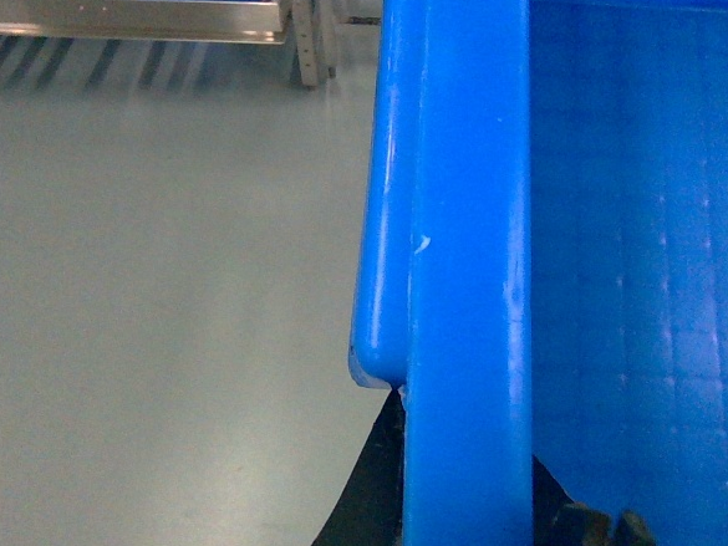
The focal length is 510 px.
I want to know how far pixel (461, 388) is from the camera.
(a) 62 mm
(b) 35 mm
a
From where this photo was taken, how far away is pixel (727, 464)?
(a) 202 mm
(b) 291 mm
a
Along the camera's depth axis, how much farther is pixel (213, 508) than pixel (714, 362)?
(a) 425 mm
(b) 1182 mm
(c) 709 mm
c
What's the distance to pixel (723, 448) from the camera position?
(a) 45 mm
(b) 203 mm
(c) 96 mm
b
